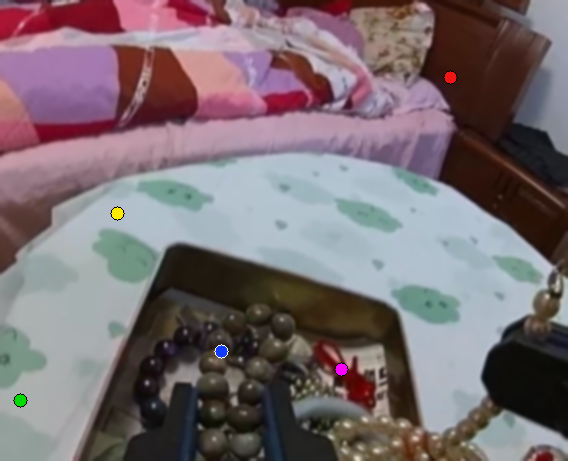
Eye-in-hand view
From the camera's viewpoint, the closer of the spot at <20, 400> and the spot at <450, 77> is the spot at <20, 400>.
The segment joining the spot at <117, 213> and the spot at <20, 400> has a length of 17.5 centimeters.
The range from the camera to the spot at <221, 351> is 13.6 centimeters.
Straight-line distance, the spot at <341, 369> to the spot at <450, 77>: 161.6 centimeters.
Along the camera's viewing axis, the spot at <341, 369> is 26.0 centimeters out.
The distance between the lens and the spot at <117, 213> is 32.7 centimeters.
